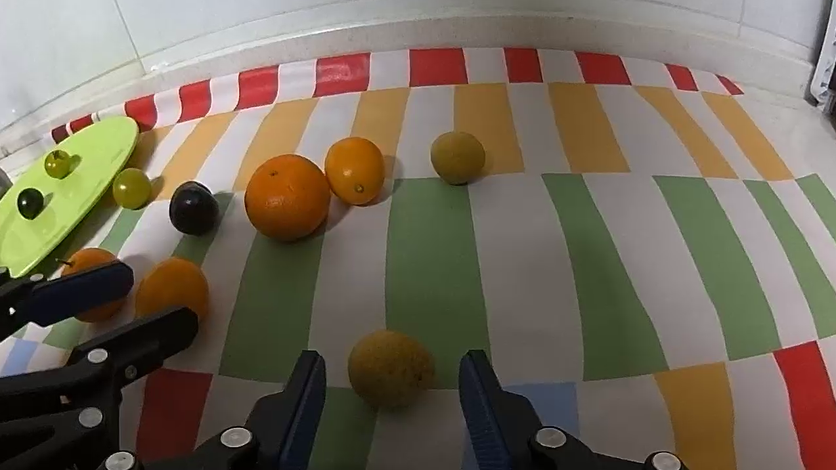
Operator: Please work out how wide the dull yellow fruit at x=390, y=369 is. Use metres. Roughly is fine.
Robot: Looks like 0.03 m.
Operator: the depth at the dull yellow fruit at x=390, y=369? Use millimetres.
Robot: About 123 mm from the camera.
